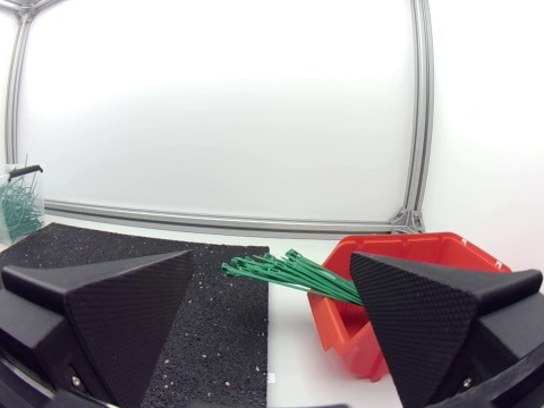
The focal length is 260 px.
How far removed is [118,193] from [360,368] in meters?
0.700

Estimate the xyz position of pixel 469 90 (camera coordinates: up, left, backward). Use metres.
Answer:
(0.229, -0.408, -0.375)

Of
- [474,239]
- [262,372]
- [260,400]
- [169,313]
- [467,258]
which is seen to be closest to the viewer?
[169,313]

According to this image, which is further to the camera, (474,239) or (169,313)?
(474,239)

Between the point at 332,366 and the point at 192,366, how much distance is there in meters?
0.158

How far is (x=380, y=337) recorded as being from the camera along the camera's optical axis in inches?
3.03

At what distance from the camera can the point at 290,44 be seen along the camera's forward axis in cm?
53.2

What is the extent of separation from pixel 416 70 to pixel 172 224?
0.747 m

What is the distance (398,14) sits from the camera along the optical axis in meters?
0.493

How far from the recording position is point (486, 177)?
1.166 ft

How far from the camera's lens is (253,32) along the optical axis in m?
0.522

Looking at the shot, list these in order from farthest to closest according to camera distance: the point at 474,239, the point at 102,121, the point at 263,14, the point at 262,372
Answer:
the point at 102,121, the point at 263,14, the point at 474,239, the point at 262,372

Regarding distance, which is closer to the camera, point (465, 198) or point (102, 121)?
point (465, 198)

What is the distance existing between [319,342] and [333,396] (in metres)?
0.086

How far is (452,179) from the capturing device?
46.6 centimetres

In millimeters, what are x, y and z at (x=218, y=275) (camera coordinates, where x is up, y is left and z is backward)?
(-121, 90, -416)

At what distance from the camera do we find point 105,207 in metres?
0.619

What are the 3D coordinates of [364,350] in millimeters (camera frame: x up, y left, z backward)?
(-140, -86, -204)

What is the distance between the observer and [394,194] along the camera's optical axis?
0.637 meters

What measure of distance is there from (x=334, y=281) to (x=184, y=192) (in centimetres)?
46.5

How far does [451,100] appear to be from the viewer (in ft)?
1.453

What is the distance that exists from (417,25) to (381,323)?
2.401 feet

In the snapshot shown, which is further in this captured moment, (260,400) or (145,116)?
(145,116)
